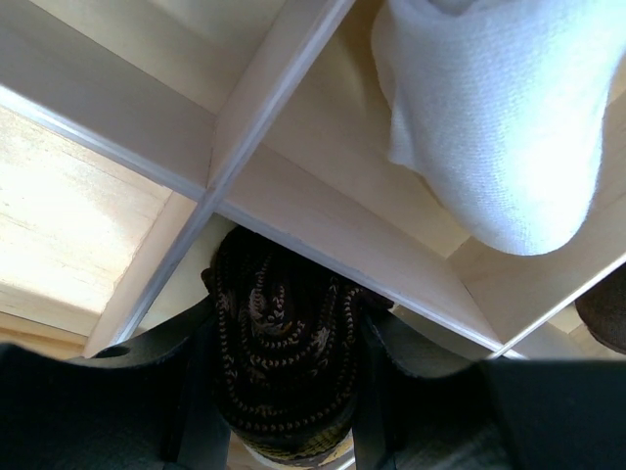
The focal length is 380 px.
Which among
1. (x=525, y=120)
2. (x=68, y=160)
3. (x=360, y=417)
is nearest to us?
(x=525, y=120)

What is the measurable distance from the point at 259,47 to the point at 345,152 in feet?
0.139

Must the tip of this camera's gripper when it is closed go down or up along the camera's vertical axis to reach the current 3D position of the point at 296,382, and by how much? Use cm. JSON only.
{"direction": "down", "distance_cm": 1.8}

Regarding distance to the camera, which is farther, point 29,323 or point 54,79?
point 29,323

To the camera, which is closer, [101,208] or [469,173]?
[469,173]

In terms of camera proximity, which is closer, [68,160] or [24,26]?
[24,26]

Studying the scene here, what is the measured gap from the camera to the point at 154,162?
0.076 metres

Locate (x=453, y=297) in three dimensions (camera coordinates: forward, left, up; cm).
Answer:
(13.4, -5.0, -2.1)

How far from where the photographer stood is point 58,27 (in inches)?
3.67

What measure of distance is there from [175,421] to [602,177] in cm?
14.1

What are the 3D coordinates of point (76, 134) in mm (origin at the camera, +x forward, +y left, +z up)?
(69, 43, 19)

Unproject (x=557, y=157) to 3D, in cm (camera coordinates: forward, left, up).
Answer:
(7.8, -5.0, 1.6)

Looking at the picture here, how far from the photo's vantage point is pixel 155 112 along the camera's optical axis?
9.3 cm

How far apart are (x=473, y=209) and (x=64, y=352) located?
15.7 centimetres

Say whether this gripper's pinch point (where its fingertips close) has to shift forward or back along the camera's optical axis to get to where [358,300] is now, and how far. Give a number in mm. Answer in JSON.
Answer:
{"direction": "back", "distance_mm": 40}

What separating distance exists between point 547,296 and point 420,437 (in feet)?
0.310

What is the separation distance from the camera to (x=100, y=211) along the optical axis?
0.422 ft

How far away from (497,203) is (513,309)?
58mm

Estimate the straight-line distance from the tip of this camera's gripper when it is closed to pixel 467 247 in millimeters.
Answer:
73

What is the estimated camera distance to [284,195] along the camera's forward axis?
0.344 feet

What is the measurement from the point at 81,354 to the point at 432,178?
0.148 metres

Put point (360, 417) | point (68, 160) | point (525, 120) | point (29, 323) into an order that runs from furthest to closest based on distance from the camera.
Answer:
point (29, 323) > point (68, 160) > point (360, 417) > point (525, 120)

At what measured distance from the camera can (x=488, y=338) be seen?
0.127m

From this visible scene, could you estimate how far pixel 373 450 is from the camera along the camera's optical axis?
7.7 cm

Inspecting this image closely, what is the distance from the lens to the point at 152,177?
0.252 feet

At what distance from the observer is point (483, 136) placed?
0.071m

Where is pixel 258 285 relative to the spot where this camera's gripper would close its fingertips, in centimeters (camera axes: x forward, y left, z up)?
(-5.0, 0.8, 0.5)
